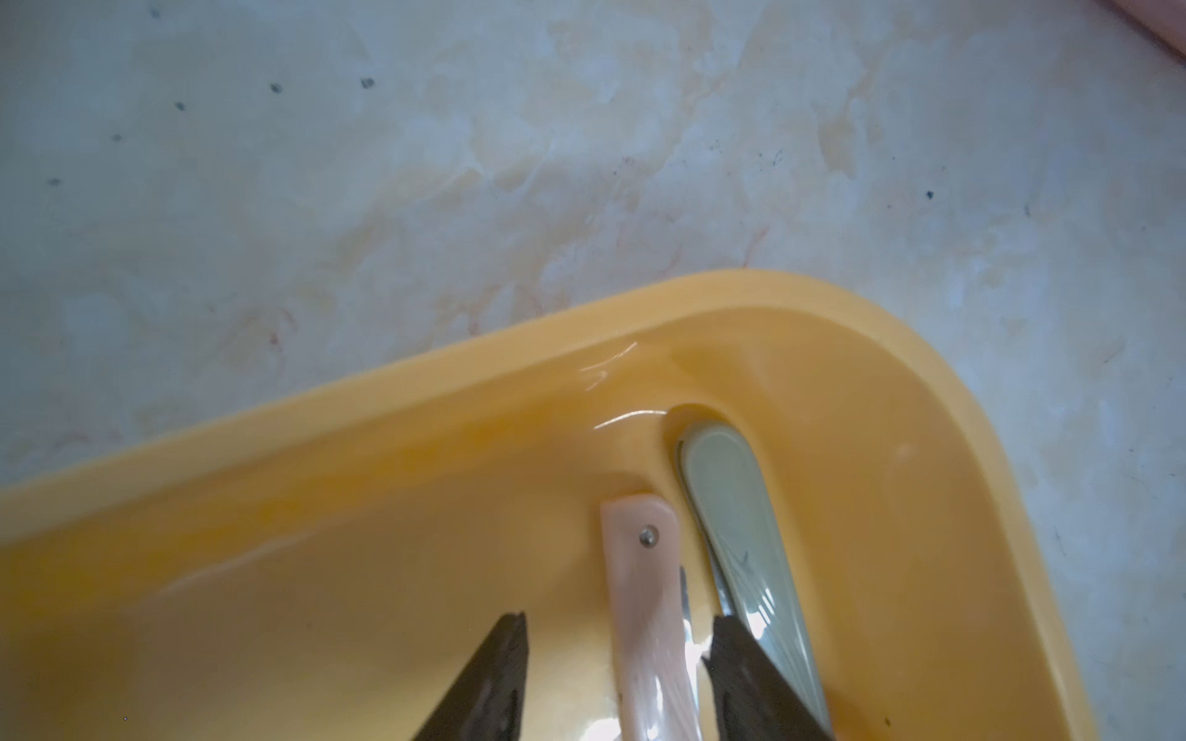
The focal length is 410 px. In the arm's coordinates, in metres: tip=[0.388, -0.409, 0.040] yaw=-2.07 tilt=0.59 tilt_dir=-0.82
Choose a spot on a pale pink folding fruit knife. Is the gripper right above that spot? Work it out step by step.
Pale pink folding fruit knife: pixel (641, 564)
Spot straight below the gripper: (595, 603)
Gap right in the image ~ 0.009 m
Gap up in the image ~ 0.010 m
Image right, in the arm's axes = (cos(yaw), sin(yaw)) = (cos(-2.07), sin(-2.07)) = (-0.479, -0.878)
Image up, in the arm's axes = (-sin(yaw), cos(yaw)) = (0.878, -0.479)
Move = gap right * image right + gap up * image up = 0.009 * (-0.479, -0.878) + 0.010 * (0.878, -0.479) = (0.004, -0.013) m
Target = tip + move = (0.388, -0.409) + (0.004, -0.013) = (0.392, -0.422) m
Distance to move = sqrt(0.004**2 + (-0.013)**2) = 0.014 m
Lined up (within 0.02 m)? 0.014 < 0.02, so yes
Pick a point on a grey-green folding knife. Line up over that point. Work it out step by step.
Grey-green folding knife: pixel (739, 513)
Spot straight below the gripper: (595, 603)
Gap right in the image ~ 0.035 m
Gap up in the image ~ 0.019 m
Image right, in the arm's axes = (cos(yaw), sin(yaw)) = (cos(-2.07), sin(-2.07)) = (-0.479, -0.878)
Image up, in the arm's axes = (-sin(yaw), cos(yaw)) = (0.878, -0.479)
Move = gap right * image right + gap up * image up = 0.035 * (-0.479, -0.878) + 0.019 * (0.878, -0.479) = (0.000, -0.040) m
Target = tip + move = (0.388, -0.409) + (0.000, -0.040) = (0.388, -0.449) m
Distance to move = sqrt(0.000**2 + (-0.040)**2) = 0.040 m
Lined up before moving (within 0.02 m)? 0.040 >= 0.02, so no
